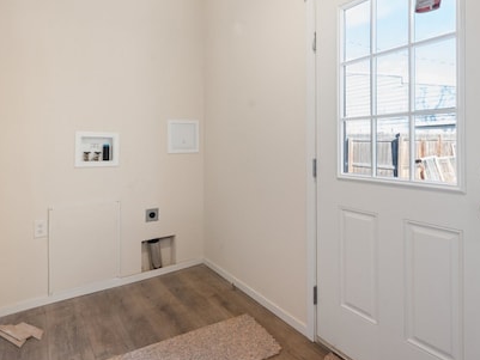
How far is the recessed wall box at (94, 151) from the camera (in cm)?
263.1
